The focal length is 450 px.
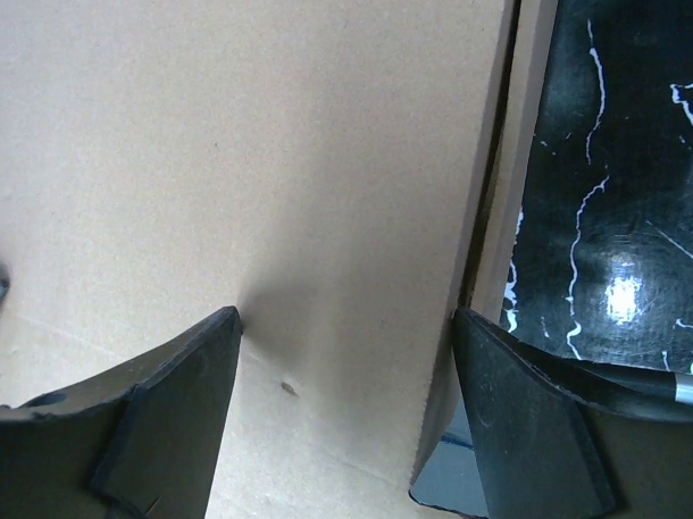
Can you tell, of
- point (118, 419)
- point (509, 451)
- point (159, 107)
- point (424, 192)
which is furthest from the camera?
point (159, 107)

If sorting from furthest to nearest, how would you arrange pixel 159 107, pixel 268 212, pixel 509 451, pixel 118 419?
pixel 159 107, pixel 268 212, pixel 509 451, pixel 118 419

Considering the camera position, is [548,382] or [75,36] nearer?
[548,382]

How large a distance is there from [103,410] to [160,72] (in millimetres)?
140

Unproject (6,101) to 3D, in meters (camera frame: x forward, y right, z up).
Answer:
(0.216, -0.166, 0.077)

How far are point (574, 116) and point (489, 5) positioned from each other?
0.09 meters

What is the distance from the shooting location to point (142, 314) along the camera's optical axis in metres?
0.17

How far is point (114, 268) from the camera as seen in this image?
178 mm

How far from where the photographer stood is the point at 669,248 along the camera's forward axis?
178 mm

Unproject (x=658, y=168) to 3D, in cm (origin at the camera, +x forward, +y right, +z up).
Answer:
(17.1, 12.2, 3.6)

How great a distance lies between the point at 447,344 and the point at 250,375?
65 millimetres

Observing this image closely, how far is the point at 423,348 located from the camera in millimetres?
124

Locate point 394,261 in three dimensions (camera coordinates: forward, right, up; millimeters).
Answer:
(127, 14, -1)

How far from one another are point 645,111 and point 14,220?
10.95 inches

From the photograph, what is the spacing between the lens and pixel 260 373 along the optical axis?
0.15m

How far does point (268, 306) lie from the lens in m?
0.14

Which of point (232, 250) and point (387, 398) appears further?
point (232, 250)

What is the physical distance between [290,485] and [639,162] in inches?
6.95

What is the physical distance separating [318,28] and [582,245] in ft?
0.47

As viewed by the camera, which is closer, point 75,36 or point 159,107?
point 159,107

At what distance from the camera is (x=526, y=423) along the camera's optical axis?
0.09m

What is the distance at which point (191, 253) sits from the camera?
160 mm

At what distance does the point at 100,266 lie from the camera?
0.18m
